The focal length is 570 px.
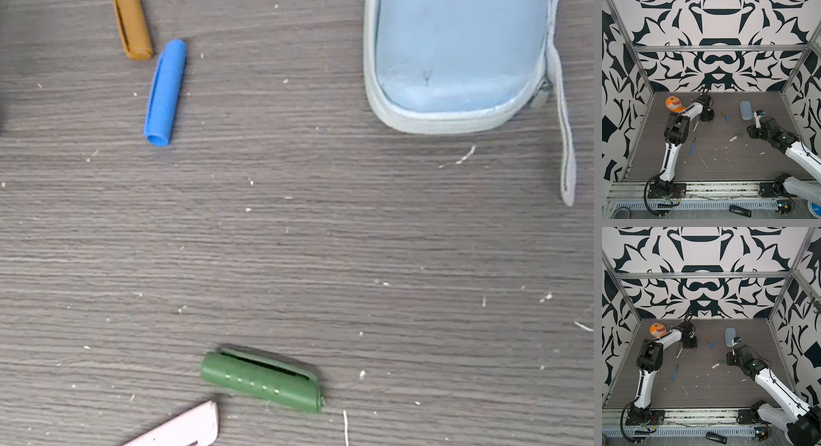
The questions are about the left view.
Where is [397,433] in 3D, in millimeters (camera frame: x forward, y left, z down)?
(255, -43, 88)

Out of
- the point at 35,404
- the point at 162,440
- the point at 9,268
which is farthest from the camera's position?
the point at 9,268

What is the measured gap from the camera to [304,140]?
308 millimetres

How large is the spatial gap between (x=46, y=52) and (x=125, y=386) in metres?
0.21

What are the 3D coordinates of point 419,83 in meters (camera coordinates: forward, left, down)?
(0.269, -0.052, -0.058)

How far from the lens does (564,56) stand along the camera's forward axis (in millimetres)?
302

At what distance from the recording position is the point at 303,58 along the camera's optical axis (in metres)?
0.33

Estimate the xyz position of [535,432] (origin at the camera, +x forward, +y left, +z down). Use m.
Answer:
(0.249, -0.098, 0.083)

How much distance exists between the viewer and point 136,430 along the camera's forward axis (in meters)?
0.27

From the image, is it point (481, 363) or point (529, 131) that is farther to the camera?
point (529, 131)

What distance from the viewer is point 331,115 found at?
0.31m

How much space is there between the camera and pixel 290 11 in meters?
0.34

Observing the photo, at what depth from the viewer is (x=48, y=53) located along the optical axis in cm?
35.3

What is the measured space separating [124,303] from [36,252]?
6.3cm

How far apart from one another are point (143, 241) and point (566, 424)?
0.702ft

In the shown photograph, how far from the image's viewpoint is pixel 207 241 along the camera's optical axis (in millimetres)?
297

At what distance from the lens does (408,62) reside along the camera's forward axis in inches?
10.72

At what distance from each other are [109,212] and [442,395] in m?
0.19

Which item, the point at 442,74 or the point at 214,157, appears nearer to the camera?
the point at 442,74

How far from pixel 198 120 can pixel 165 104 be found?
0.02m

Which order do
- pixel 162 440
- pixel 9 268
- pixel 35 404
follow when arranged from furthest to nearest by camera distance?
pixel 9 268 → pixel 35 404 → pixel 162 440

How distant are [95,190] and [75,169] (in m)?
0.02
